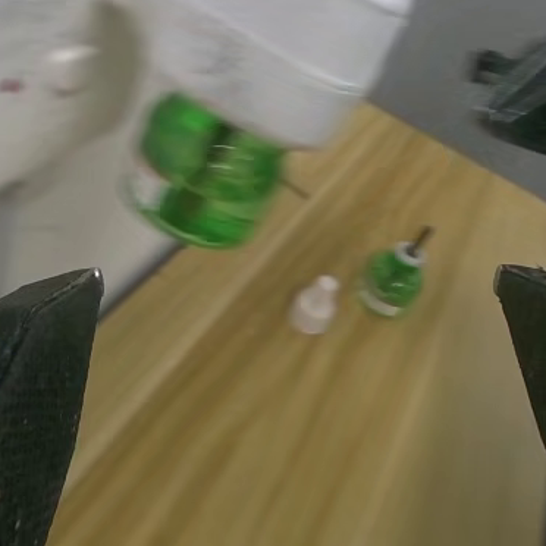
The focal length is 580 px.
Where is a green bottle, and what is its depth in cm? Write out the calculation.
Position in the image: (392, 278)
Endpoints: (367, 263), (422, 274)
Span in the image = √((422 − 367)² + (274 − 263)²) = 56 px
True span ≈ 4.1 cm
Distance = focal length × true span / span in the image = 580 × 4.1 / 56 = 42.5 cm
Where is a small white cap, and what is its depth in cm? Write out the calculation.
Position in the image: (314, 307)
Endpoints: (302, 332), (330, 277)
Span in the image = √((330 − 302)² + (332 − 277)²) = 62 px
True span ≈ 4.2 cm
Distance = focal length × true span / span in the image = 580 × 4.2 / 62 = 39.3 cm
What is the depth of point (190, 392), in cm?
33.0
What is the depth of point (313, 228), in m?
0.473
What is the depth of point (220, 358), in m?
0.354
